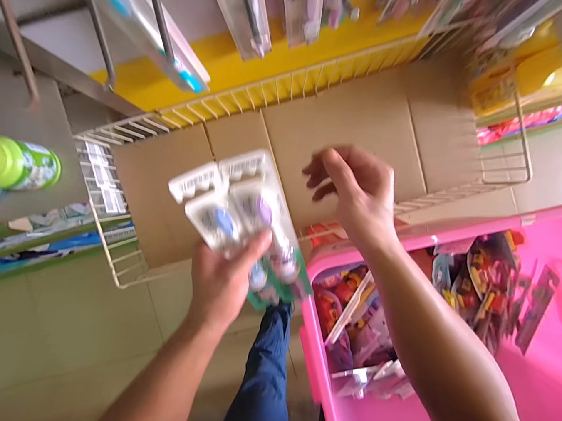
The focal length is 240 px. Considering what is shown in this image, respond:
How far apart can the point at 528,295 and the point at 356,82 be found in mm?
607

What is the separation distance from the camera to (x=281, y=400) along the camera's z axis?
2.088 ft

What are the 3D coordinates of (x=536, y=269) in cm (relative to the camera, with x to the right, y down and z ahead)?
(52.8, 12.3, 49.9)

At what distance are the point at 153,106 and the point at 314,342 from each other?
1.770 feet

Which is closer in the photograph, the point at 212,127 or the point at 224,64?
the point at 224,64

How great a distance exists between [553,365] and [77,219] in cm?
109.8

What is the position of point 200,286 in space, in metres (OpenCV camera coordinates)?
(-0.083, 0.079, 0.250)

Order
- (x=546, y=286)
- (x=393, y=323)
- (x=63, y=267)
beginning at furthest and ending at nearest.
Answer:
1. (x=63, y=267)
2. (x=546, y=286)
3. (x=393, y=323)

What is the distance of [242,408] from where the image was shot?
55.1cm

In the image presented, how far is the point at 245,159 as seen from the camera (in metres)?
0.215

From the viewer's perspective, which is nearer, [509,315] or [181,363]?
[181,363]

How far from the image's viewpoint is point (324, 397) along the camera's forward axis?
0.418 metres

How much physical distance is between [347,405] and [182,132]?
705 millimetres

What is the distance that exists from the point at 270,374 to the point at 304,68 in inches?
30.69

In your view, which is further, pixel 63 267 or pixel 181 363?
pixel 63 267

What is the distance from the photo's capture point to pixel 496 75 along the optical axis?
0.529 meters

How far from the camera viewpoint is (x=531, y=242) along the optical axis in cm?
51.0

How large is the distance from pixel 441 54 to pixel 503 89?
0.488 ft

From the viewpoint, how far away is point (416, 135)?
57.6cm

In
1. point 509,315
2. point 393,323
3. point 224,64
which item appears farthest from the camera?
point 509,315

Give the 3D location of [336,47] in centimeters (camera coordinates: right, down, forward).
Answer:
(9.9, -28.9, 42.9)

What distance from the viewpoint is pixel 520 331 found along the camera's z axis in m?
0.562

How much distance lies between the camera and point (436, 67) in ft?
1.822
